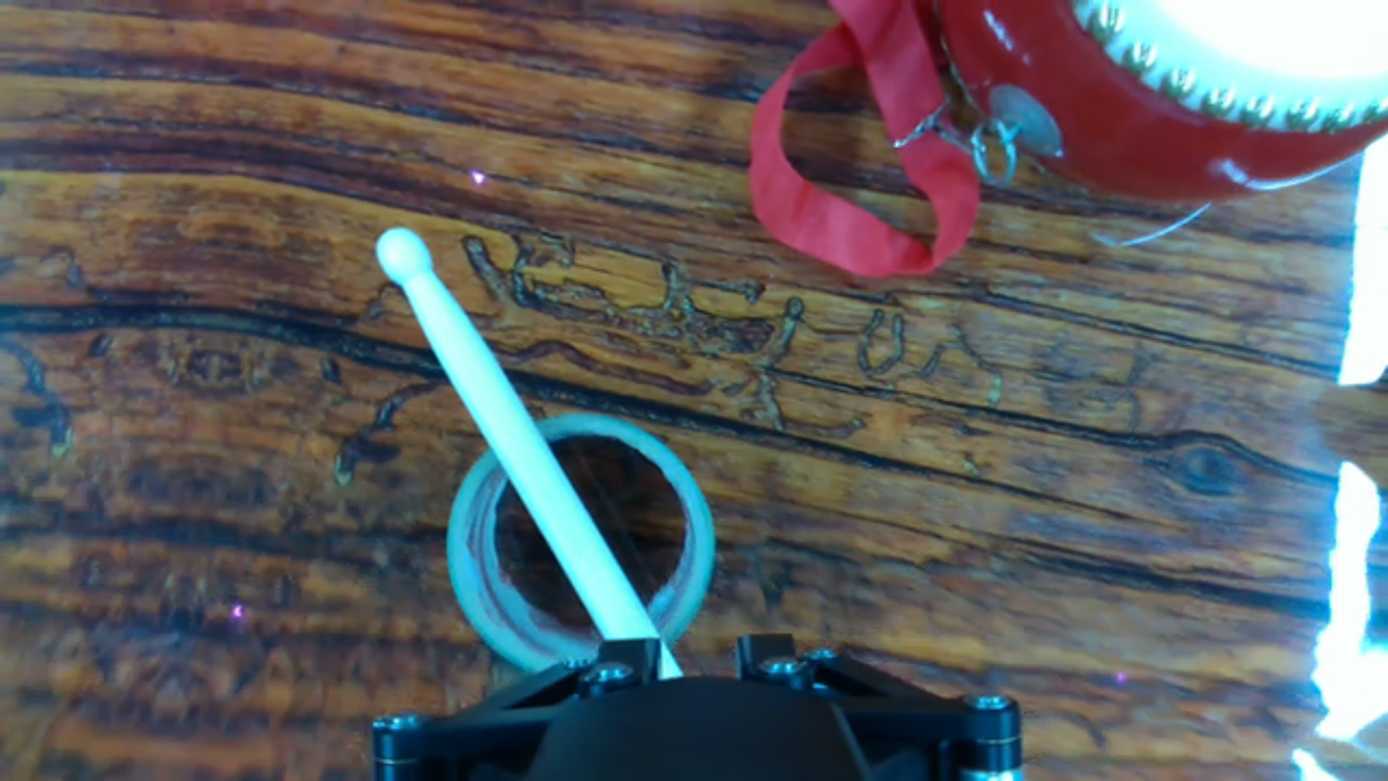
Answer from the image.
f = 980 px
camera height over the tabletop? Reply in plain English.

The camera is 14.7 inches above the tabletop.

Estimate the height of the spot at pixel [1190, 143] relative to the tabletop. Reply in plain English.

Relative to the tabletop, the height of the spot at pixel [1190, 143] is 3.3 inches.

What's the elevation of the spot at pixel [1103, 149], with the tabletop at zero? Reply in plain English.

Relative to the tabletop, the height of the spot at pixel [1103, 149] is 2.5 inches.

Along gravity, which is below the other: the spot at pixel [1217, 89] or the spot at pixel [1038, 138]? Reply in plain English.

Of the spot at pixel [1217, 89] and the spot at pixel [1038, 138], the spot at pixel [1038, 138] is lower.

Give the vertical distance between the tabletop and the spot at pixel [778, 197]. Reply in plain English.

Relative to the tabletop, the height of the spot at pixel [778, 197] is 0.7 inches.

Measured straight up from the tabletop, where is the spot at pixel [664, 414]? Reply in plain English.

The spot at pixel [664, 414] is 0.0 inches above the tabletop.

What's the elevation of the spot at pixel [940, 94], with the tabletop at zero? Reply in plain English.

Measured up from the tabletop, the spot at pixel [940, 94] is at 0.6 inches.

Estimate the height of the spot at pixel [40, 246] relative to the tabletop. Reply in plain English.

Relative to the tabletop, the height of the spot at pixel [40, 246] is 0.0 inches.

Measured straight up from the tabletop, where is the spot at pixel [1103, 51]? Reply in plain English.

Relative to the tabletop, the height of the spot at pixel [1103, 51] is 3.9 inches.

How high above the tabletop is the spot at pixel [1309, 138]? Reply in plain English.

The spot at pixel [1309, 138] is 3.8 inches above the tabletop.

